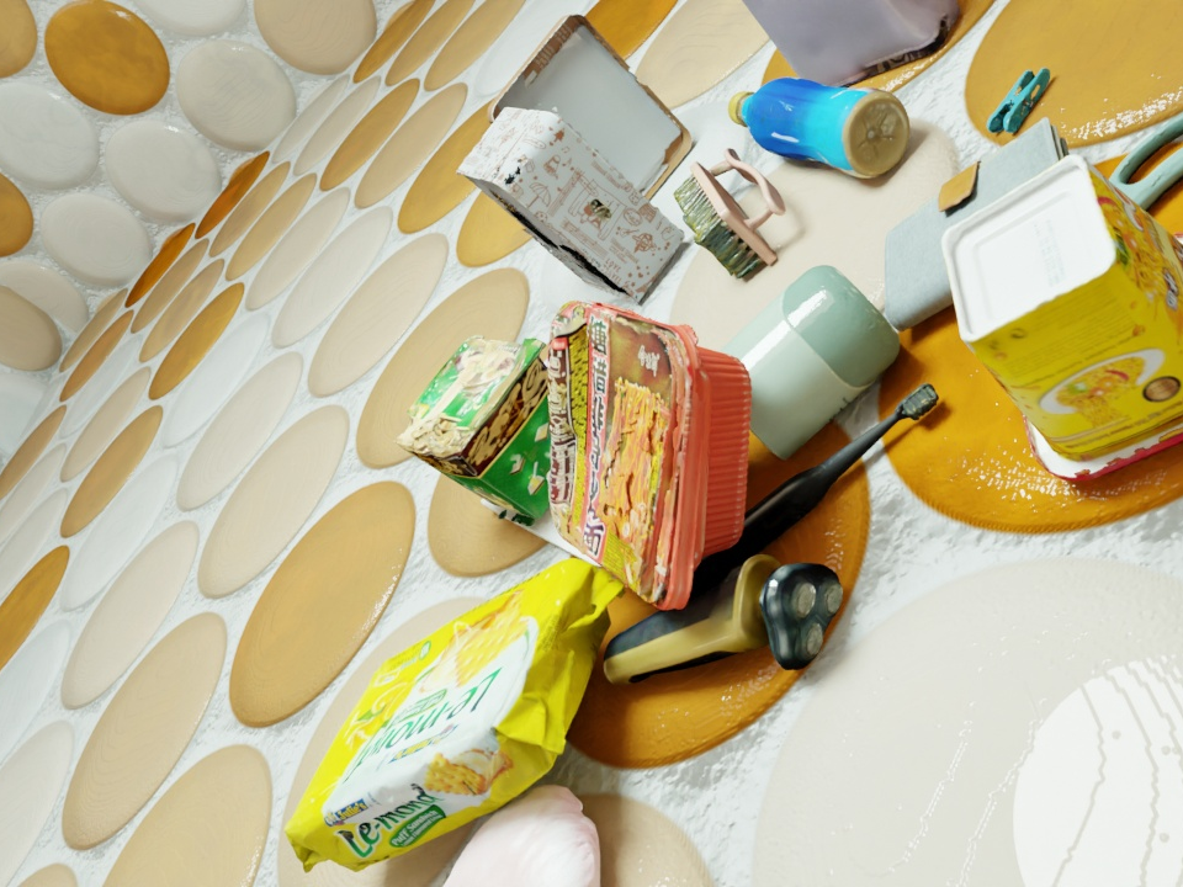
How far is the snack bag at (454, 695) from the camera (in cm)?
72.8
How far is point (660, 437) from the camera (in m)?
0.652
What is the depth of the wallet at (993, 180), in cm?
71.6
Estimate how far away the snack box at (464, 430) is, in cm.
88.7
